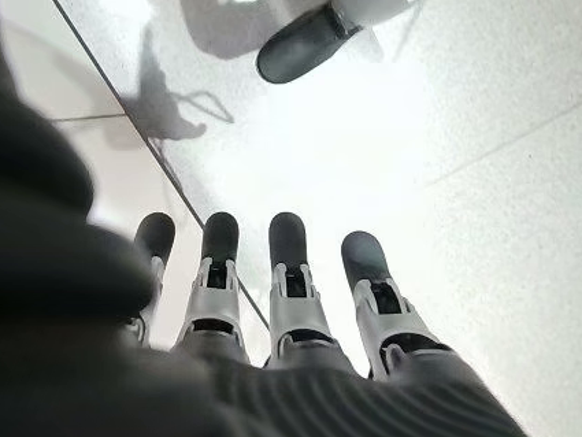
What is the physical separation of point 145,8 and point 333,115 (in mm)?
268

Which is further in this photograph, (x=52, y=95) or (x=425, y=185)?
(x=425, y=185)

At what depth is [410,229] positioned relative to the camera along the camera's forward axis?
22.49 inches

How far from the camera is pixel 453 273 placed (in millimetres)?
589

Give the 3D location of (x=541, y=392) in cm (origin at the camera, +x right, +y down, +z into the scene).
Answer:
(34.2, 24.2, 63.6)

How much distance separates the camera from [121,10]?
473mm

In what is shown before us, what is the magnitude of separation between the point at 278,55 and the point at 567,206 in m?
0.411

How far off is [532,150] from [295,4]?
0.341m

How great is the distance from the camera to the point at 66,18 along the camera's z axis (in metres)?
0.456

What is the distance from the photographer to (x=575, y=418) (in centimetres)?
64.9

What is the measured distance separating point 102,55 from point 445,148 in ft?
1.469

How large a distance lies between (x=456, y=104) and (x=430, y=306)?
263 mm

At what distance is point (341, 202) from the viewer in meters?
0.555

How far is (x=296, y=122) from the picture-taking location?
0.528m

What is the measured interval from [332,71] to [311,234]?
0.208 meters

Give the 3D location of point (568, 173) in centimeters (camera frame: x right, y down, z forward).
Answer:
(33.8, -5.6, 57.5)

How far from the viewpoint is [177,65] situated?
495 mm

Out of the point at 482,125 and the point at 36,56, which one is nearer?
the point at 36,56

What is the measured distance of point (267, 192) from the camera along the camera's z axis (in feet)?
1.773

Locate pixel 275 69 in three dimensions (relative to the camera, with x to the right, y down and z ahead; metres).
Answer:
(-0.019, -0.179, 0.493)
